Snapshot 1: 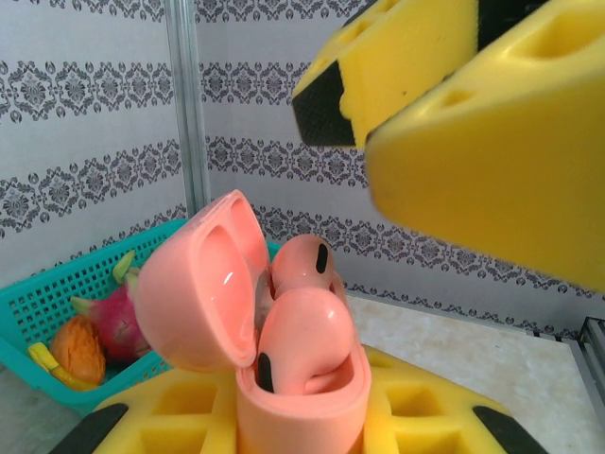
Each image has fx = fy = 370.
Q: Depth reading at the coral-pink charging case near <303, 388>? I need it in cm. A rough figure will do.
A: 6 cm
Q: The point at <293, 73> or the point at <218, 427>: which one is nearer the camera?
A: the point at <218, 427>
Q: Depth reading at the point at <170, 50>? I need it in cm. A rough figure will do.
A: 67 cm
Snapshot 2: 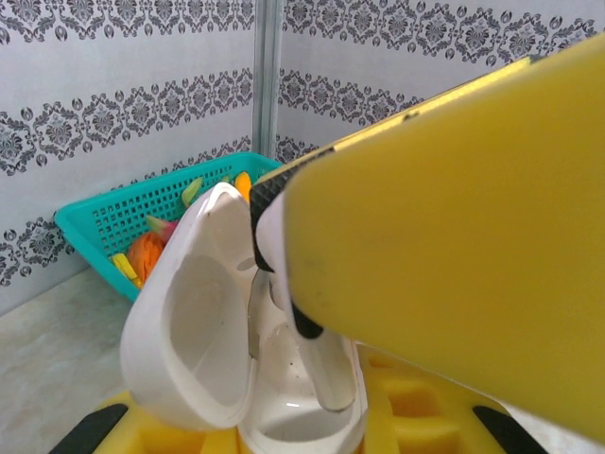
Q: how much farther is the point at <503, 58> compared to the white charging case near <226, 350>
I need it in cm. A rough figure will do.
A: 46 cm
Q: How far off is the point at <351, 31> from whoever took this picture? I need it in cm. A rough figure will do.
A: 62 cm
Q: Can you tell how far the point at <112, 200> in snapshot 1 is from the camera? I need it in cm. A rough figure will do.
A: 61 cm
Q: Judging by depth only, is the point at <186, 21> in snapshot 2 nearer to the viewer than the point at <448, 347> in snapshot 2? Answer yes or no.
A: no
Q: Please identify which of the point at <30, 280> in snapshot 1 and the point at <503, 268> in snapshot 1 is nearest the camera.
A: the point at <30, 280> in snapshot 1
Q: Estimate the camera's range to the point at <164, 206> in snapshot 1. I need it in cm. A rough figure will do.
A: 73 cm
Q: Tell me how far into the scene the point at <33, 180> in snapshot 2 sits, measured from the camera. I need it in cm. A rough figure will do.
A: 44 cm
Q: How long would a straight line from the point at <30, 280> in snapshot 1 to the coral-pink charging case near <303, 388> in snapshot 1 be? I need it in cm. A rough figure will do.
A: 56 cm
